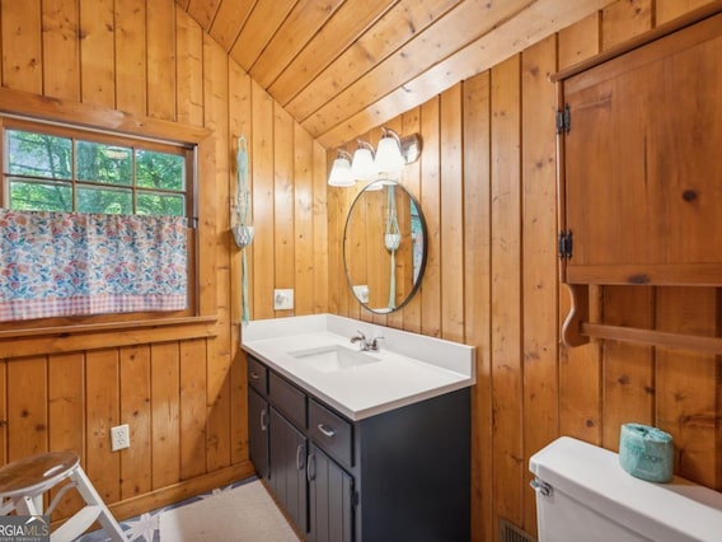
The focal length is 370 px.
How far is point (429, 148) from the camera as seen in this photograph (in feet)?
5.63

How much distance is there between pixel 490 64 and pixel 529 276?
2.75 feet

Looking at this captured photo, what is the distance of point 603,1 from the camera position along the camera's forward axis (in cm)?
108

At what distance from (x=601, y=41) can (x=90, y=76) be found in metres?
2.20

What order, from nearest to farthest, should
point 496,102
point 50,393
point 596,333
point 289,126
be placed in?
point 596,333, point 496,102, point 50,393, point 289,126

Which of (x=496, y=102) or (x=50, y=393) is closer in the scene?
(x=496, y=102)

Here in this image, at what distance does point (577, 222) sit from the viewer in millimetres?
1055

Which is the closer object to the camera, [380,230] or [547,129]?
[547,129]

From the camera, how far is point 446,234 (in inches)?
64.6

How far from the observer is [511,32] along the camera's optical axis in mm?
1283

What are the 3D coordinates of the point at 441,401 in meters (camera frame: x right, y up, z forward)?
(0.32, -0.51, 1.43)

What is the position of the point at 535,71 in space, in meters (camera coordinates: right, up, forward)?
(0.62, 0.70, 1.28)

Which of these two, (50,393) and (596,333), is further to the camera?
(50,393)

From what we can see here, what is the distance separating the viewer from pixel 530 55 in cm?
129

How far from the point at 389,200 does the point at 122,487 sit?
2.03m

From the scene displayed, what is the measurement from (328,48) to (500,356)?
161cm

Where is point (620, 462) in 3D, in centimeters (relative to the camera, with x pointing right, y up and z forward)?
(73, -54, 101)

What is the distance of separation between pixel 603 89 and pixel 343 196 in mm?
1586

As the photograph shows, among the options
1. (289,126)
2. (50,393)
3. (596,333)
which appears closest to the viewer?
(596,333)

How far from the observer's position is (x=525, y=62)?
51.6 inches

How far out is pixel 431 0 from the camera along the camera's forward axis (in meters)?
1.33

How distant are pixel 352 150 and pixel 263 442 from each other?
5.73ft

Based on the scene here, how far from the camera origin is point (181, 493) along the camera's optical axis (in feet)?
6.85
